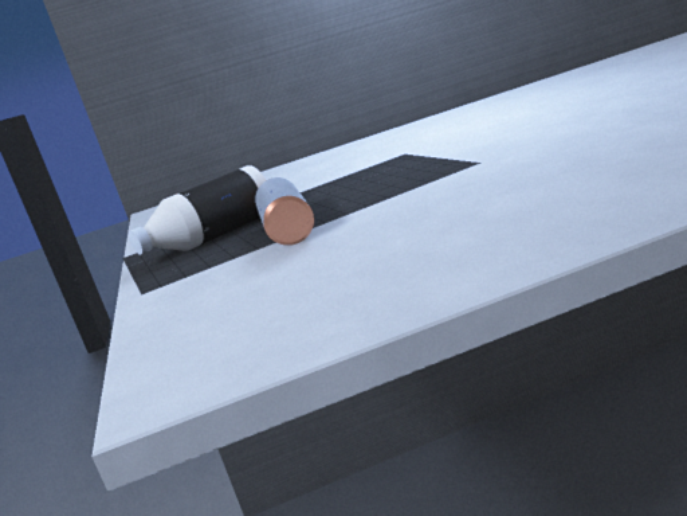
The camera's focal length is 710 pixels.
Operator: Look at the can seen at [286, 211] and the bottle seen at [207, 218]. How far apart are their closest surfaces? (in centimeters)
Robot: 1.3 cm
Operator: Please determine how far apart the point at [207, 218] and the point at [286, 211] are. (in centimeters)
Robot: 14.3 cm
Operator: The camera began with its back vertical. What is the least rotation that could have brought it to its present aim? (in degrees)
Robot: 18°
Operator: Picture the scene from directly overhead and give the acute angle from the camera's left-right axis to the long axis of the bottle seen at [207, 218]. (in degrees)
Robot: 40°
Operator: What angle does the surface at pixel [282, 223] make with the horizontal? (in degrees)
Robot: 90°
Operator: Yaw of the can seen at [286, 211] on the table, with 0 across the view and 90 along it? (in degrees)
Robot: 79°
